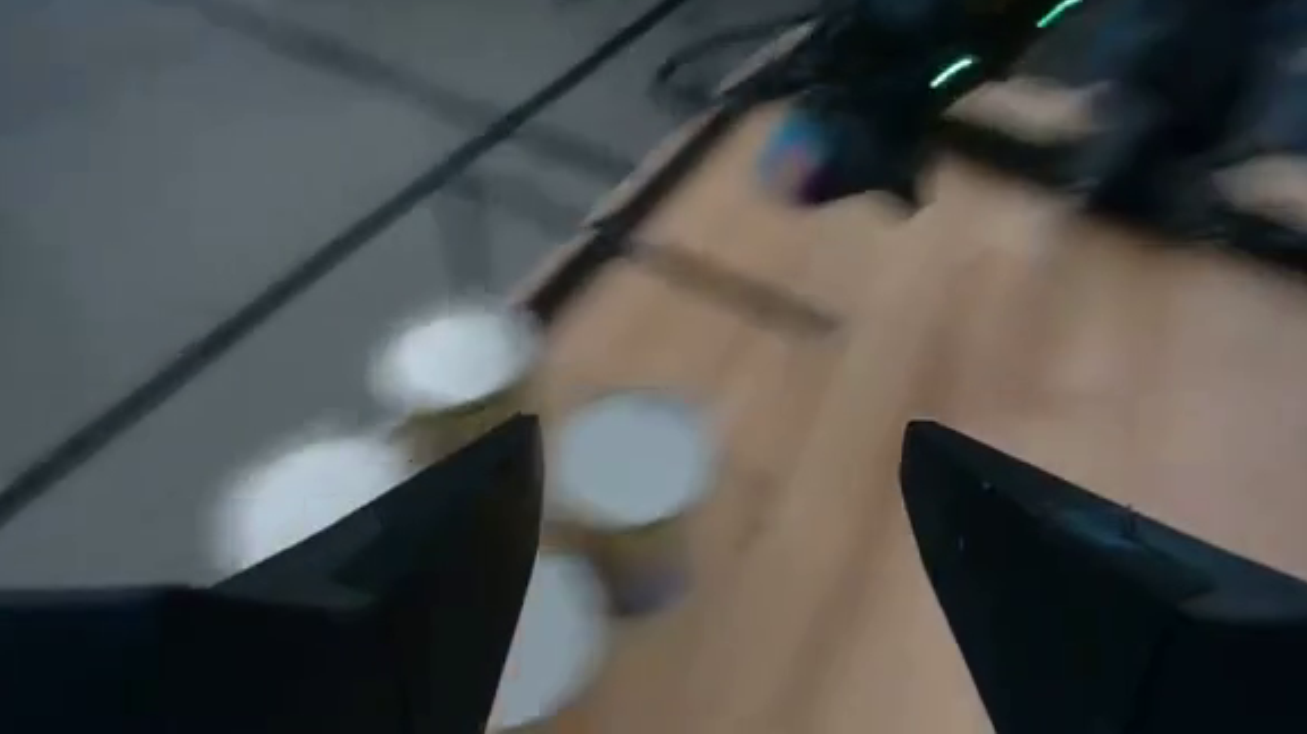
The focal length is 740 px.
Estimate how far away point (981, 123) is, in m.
0.736
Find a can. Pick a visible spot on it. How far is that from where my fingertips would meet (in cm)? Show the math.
Where the fingertips would meet: at (739, 461), depth ≈ 11.0 cm
Can: at (633, 458), depth ≈ 30.8 cm
Ahead = object depth - fingertip depth = 30.8 - 11.0 = 19.8 cm
Right of the fingertips ≈ -2.6 cm
Down from the fingertips ≈ 3.3 cm
Straight-line distance = sqrt(ahead^2 + right^2 + down^2) = sqrt(19.8^2 + (-2.6)^2 + 3.3^2) = 20.2 cm
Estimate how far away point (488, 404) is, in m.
0.322
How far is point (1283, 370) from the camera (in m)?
0.547
